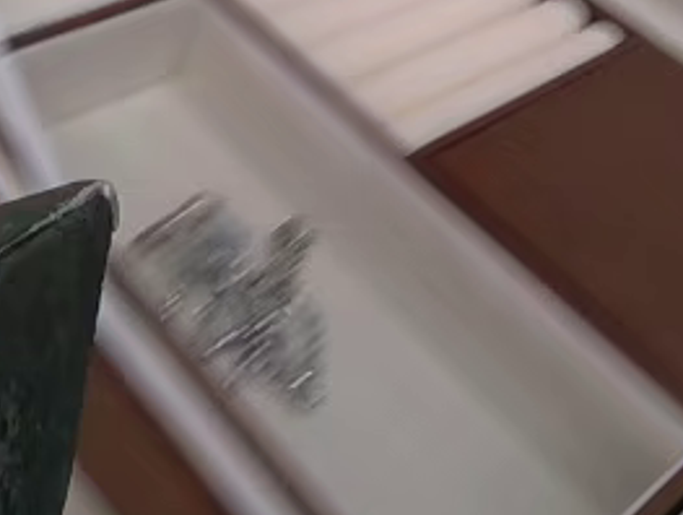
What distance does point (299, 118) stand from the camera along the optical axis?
0.22m

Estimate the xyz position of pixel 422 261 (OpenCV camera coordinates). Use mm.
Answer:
(16, 1, 209)

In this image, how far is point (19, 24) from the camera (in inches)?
8.79

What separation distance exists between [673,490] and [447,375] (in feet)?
0.19

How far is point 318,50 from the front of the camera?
228 mm

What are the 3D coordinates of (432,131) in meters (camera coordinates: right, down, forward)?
(0.019, -0.027, 0.215)

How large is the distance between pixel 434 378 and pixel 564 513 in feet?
0.12

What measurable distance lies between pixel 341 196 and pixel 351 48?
0.04 meters

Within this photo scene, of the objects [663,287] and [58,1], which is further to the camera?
[58,1]

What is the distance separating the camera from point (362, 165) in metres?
0.21

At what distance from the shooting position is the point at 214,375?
0.559ft

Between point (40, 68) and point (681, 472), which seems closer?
point (681, 472)

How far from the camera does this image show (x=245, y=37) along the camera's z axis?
0.741ft

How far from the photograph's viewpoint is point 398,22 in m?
0.24

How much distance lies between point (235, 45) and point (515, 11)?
73 mm

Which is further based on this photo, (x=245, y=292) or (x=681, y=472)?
(x=245, y=292)

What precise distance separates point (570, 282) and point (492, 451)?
0.122 feet

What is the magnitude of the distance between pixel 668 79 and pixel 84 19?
13.5 centimetres

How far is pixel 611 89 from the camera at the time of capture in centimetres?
23.2

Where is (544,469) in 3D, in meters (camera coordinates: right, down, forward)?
(0.039, 0.040, 0.202)

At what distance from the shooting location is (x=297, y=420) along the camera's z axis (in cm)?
20.3
